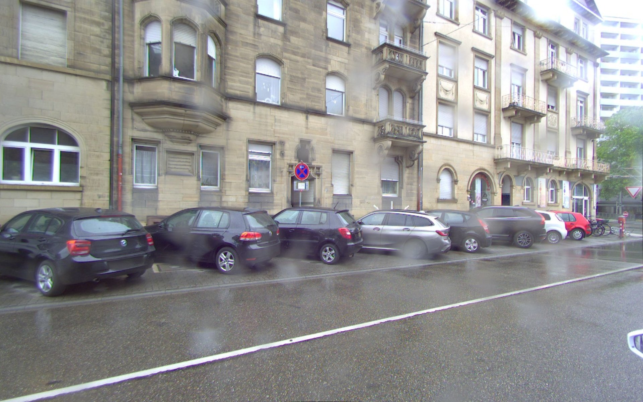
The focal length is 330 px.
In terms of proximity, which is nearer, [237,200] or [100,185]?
[100,185]

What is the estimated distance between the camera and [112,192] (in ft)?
37.3

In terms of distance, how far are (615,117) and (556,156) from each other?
2190 inches

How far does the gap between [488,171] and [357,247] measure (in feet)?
55.4

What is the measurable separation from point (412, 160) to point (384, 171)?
1.87 meters

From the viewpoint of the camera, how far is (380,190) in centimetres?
1770

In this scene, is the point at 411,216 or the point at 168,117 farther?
the point at 168,117

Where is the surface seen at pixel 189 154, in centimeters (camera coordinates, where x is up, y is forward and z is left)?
(183, 1287, 527)

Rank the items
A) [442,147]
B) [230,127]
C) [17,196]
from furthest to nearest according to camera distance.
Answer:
1. [442,147]
2. [230,127]
3. [17,196]

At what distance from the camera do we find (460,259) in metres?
10.3

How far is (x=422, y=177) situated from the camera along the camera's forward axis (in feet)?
63.4

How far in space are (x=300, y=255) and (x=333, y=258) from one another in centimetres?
126

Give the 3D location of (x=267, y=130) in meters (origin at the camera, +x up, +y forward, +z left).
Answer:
(3.03, 14.31, 2.47)

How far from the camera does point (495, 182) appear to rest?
23.1 m

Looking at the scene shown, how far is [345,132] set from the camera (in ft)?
54.0

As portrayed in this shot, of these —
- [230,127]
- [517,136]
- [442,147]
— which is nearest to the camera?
[230,127]

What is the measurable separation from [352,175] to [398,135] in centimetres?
311

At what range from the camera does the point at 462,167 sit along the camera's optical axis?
69.5ft

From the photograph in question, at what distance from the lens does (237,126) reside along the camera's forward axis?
44.8 ft

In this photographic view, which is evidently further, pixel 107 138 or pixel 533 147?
pixel 533 147

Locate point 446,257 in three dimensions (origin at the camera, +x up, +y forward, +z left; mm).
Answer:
(-1670, 10642, -3964)

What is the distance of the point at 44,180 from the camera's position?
1068 centimetres

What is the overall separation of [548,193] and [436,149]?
579 inches
